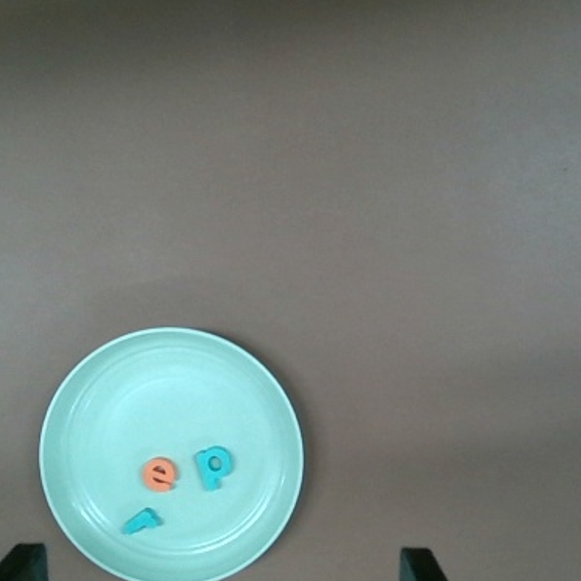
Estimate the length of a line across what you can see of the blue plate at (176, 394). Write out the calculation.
True size: about 19.9 cm
Edges: (41, 458), (302, 458)
Apparent size = 302 - 41 = 261 px
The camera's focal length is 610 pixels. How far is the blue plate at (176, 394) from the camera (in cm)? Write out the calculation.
Distance from the camera = focal length * true size / apparent size = 610 * 19.9 / 261 = 46.5 cm
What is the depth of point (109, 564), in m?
0.46
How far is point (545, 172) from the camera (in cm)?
45.7
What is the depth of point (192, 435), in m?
0.47
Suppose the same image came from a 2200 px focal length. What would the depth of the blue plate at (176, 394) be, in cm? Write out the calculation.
Distance from the camera = focal length * true size / apparent size = 2200 * 19.9 / 261 = 167.7 cm
